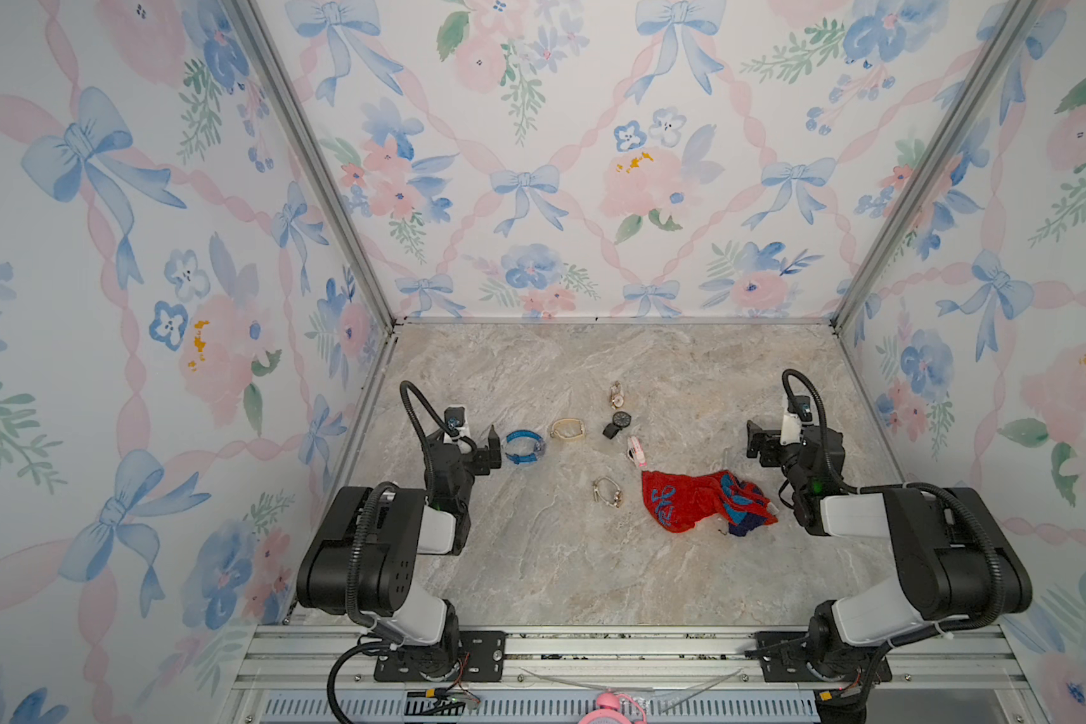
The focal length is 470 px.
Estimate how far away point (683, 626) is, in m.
0.795
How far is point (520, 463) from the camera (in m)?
0.974
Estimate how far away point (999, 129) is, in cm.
79.4
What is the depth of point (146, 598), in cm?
58.4
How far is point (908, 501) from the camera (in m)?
0.507
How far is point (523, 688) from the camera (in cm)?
73.4
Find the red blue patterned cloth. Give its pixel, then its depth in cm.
(681, 502), 90.8 cm
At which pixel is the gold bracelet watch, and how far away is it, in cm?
(606, 489), 93.7 cm
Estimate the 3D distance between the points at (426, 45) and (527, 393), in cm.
68.1
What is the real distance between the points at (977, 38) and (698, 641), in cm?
110.1
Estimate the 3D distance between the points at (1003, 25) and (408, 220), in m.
1.119
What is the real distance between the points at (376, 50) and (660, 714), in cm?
116.2
